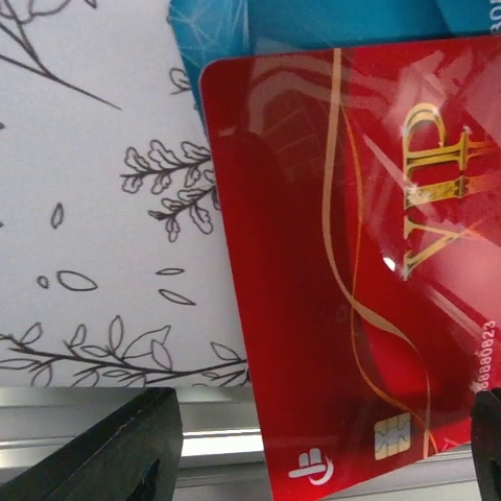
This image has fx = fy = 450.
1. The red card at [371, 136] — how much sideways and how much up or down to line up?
0.6 cm right, then 5.8 cm up
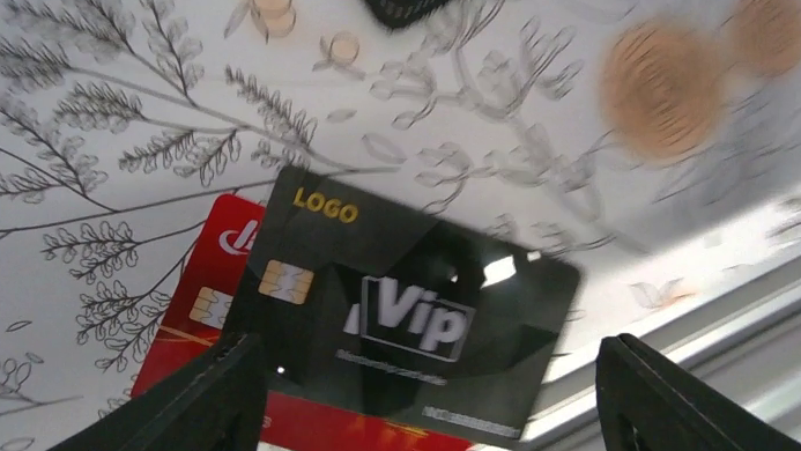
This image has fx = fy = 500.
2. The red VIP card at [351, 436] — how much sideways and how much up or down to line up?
2.0 cm left, then 4.1 cm down
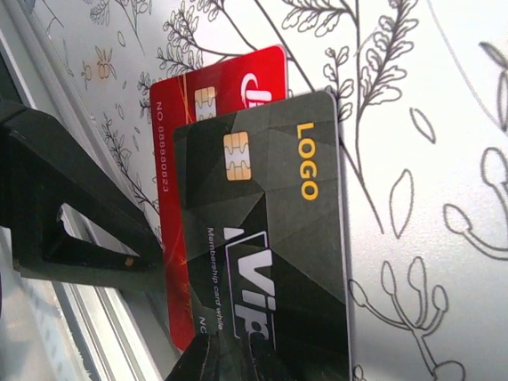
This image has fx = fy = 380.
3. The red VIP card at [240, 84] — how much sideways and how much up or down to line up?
0.0 cm right, then 6.1 cm up
